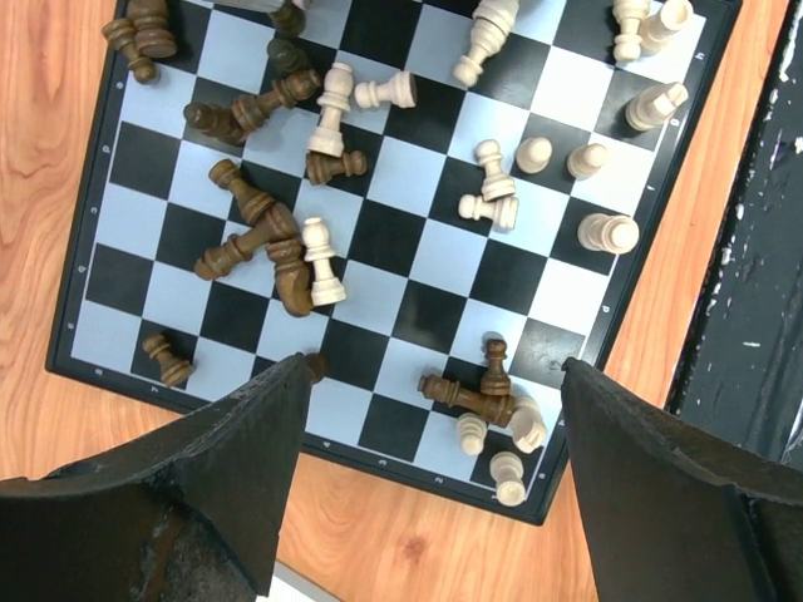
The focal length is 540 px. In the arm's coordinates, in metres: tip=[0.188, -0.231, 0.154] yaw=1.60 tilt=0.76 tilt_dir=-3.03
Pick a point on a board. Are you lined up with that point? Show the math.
Board: pixel (451, 281)
Where the gripper would land if it went straight down: (454, 308)
Gap right in the picture: about -0.003 m
Gap up in the picture: about 0.014 m
Picture right, in the arm's axes = (cos(yaw), sin(yaw)) = (cos(1.60), sin(1.60)) = (-0.029, 1.000)
Picture up, in the arm's axes = (-sin(yaw), cos(yaw)) = (-1.000, -0.029)
Move = gap right * picture right + gap up * picture up = -0.003 * (-0.029, 1.000) + 0.014 * (-1.000, -0.029) = (-0.014, -0.003) m
New position = tip + move = (0.188, -0.231) + (-0.014, -0.003) = (0.174, -0.234) m
Length of the move = sqrt((-0.014)^2 + (-0.003)^2) = 0.014 m
Lined up (within 0.02 m)? 0.014 < 0.02, so yes
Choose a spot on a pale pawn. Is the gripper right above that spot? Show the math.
Pale pawn: pixel (329, 291)
Where the gripper would land if it went straight down: (454, 308)
Gap right in the picture: about -0.061 m
Gap up in the picture: about 0.010 m
Picture right, in the arm's axes = (cos(yaw), sin(yaw)) = (cos(1.60), sin(1.60)) = (-0.029, 1.000)
Picture up, in the arm's axes = (-sin(yaw), cos(yaw)) = (-1.000, -0.029)
Move = gap right * picture right + gap up * picture up = -0.061 * (-0.029, 1.000) + 0.010 * (-1.000, -0.029) = (-0.008, -0.061) m
New position = tip + move = (0.188, -0.231) + (-0.008, -0.061) = (0.180, -0.292) m
Length of the move = sqrt((-0.008)^2 + (-0.061)^2) = 0.062 m
Lined up (within 0.02 m)? 0.062 >= 0.02, so no
